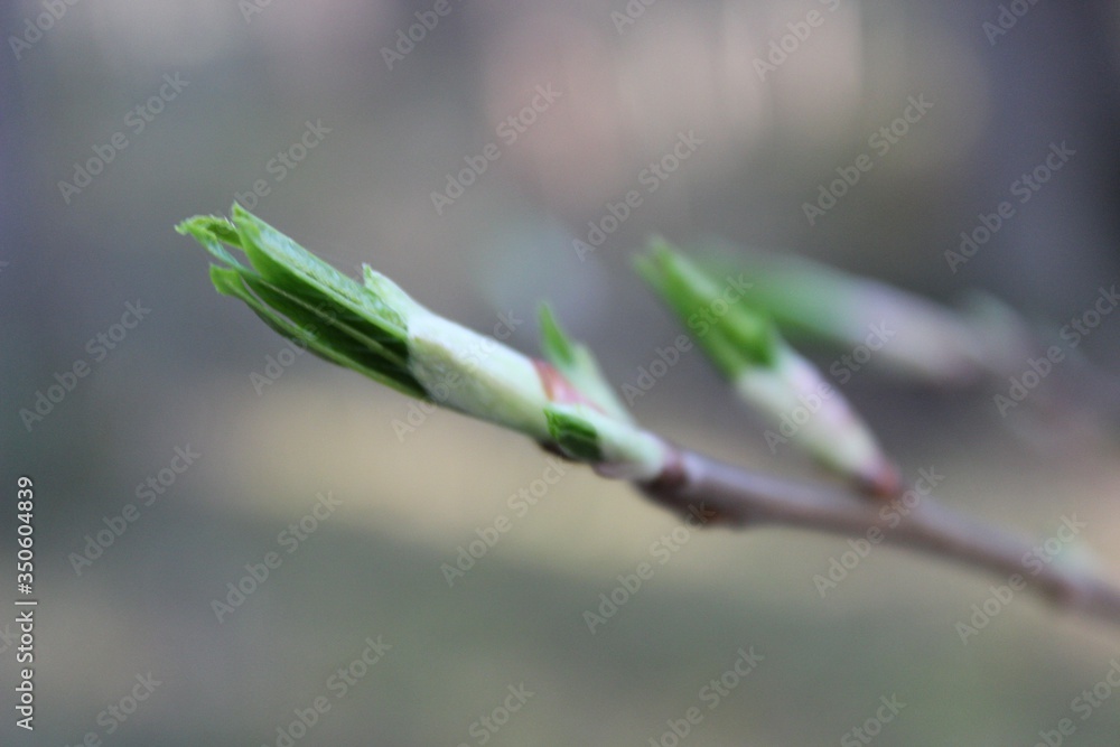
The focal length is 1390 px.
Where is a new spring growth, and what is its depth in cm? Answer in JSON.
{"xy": [426, 348], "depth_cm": 6.3}
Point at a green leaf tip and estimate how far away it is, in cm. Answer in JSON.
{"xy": [306, 297], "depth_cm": 6.1}
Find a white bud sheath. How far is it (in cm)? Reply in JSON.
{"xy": [818, 419], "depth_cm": 7.8}
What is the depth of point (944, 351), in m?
0.099
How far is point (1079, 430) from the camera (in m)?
0.103
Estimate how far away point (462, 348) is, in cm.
6.3
